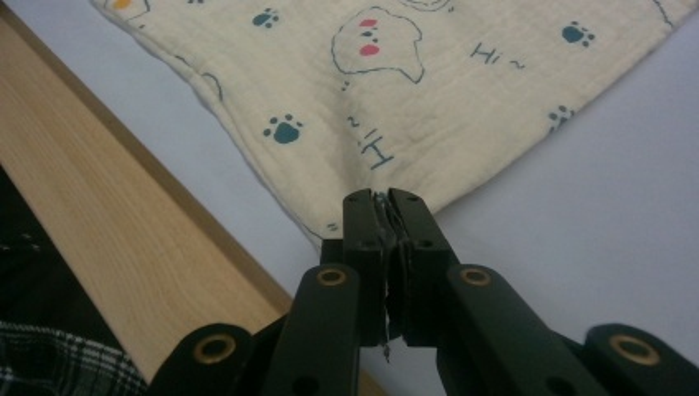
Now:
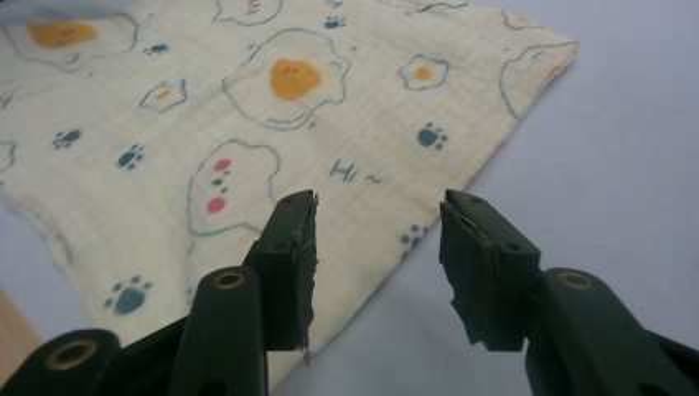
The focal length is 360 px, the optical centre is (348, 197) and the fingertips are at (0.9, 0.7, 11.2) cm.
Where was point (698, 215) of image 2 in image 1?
out of view
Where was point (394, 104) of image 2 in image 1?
[536, 1]
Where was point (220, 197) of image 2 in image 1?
[372, 44]
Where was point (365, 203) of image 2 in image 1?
[509, 83]
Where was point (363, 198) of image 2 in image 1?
[507, 79]
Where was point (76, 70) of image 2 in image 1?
out of view
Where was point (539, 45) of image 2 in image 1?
out of view
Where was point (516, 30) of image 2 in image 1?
out of view
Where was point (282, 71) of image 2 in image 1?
out of view
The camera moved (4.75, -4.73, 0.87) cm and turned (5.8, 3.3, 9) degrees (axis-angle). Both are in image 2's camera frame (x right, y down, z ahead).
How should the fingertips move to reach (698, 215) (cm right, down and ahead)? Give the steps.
Match in image 1: out of view, so can't triangulate
Depth by eye ≈ 14.9 cm
Right of the camera = (x - centre x) * depth / focal length = (698 - 348) * 14.9 / 360 = 14.5 cm
Down from the camera = (y - centre y) * depth / focal length = (215 - 197) * 14.9 / 360 = 0.7 cm
Offset = (right, down, depth) - fingertips = (14.5, 0.7, 14.9) - (0.9, 0.7, 11.2) = (13.6, 0.0, 3.7) cm
Would the fingertips close on that exact spot? no
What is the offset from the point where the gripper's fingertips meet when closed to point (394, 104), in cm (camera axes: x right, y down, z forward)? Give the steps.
Match in image 1: (536, 1)
Lens distortion: small
With the camera's turn undone = (536, 1) rotated by (-5.8, -3.3, -9) degrees = (474, 27)
Disparity in x = 474 - 394 = 80 px
Pixels from centre = 474 - 348 = 126 px
Depth = (focal length * move right - pixels from centre * move ahead) / disparity = (360 * 4.75 - 126 * 0.87) / 80 = (1710 - 109.62) / 80 = 1600.38 / 80 = 20.0 cm
Right of the camera = (x - centre x) * depth / focal length = (394 - 348) * 20.0 / 360 = 2.6 cm
Down from the camera = (y - centre y) * depth / focal length = (104 - 197) * 20.0 / 360 = -5.2 cm
Offset = (right, down, depth) - fingertips = (2.6, -5.2, 20.0) - (0.9, 0.7, 11.2) = (1.7, -5.9, 8.8) cm
Would the fingertips close on that exact spot? no
